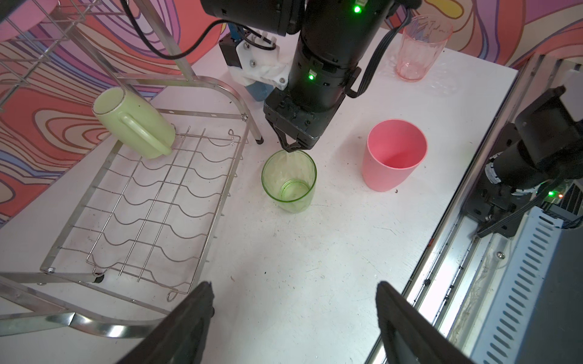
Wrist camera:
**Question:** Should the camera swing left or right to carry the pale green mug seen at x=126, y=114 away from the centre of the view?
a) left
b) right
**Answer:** b) right

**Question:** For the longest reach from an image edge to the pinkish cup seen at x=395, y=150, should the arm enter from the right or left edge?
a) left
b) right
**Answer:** a) left

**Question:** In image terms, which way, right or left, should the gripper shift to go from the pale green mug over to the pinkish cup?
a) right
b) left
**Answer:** a) right

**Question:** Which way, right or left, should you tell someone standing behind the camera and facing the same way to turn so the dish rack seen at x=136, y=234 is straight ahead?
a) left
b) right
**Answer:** a) left

